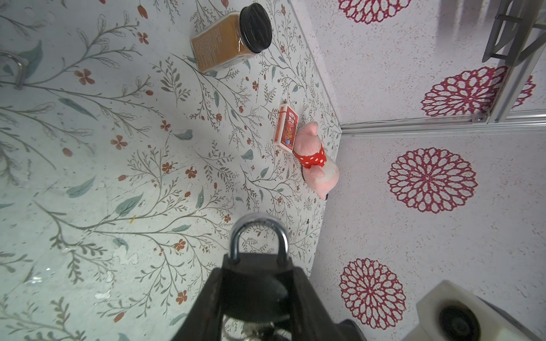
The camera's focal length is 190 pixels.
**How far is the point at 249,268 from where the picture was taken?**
I'd say 8.2 cm.

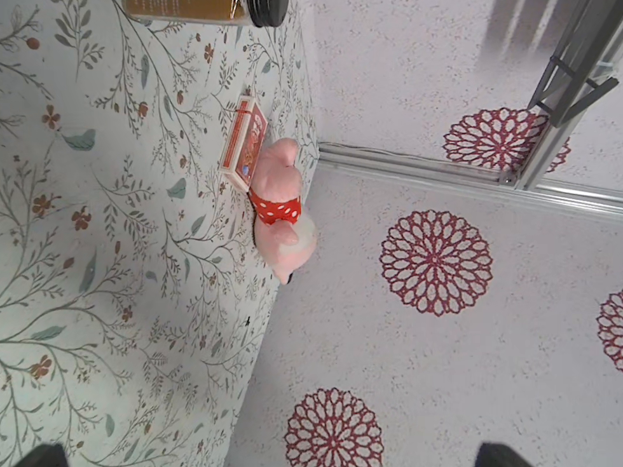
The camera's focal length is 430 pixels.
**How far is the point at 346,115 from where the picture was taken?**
I'd say 86.9 cm.

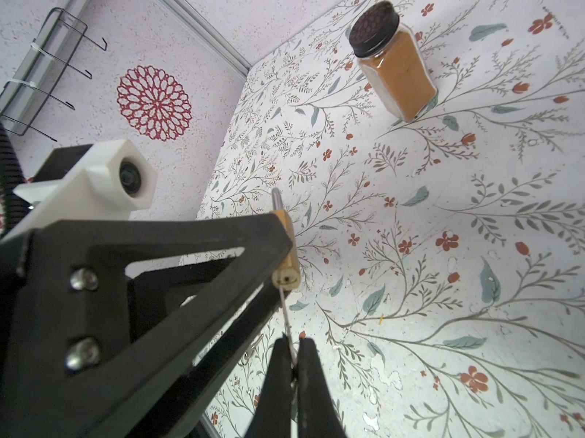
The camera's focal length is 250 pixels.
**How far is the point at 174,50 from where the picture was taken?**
I'd say 64.7 cm.

